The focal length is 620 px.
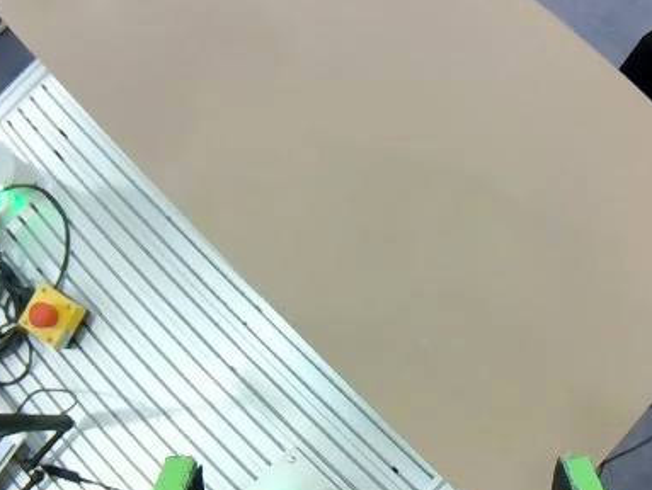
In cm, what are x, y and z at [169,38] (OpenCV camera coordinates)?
(-23.4, -31.1, 87.1)

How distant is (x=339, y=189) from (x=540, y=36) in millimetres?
385

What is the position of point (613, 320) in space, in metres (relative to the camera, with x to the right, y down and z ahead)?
(0.371, 0.092, 0.735)

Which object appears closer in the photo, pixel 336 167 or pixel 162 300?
pixel 336 167

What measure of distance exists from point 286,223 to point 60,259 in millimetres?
413

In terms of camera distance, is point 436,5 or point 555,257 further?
point 436,5

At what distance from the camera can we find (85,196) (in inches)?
38.00

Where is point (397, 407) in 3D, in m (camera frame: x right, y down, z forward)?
(0.086, 0.195, 0.724)

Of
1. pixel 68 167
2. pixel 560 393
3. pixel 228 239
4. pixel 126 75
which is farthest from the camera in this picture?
pixel 68 167

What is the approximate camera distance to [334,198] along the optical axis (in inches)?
31.25

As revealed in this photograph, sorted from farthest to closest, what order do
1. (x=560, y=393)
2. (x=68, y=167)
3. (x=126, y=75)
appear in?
(x=68, y=167)
(x=126, y=75)
(x=560, y=393)

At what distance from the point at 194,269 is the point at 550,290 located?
0.514 m

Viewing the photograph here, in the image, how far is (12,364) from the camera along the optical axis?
902 millimetres

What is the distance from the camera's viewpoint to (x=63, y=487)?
2.794 ft

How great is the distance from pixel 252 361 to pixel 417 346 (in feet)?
0.868

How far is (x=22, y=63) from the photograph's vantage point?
1968 millimetres

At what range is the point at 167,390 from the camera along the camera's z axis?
0.881 meters

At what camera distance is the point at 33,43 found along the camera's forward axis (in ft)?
2.921

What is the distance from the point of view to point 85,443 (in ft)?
2.849

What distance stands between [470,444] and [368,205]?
1.073ft

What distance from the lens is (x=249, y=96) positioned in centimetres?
83.8

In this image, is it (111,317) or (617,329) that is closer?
(617,329)

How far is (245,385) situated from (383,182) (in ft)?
1.149
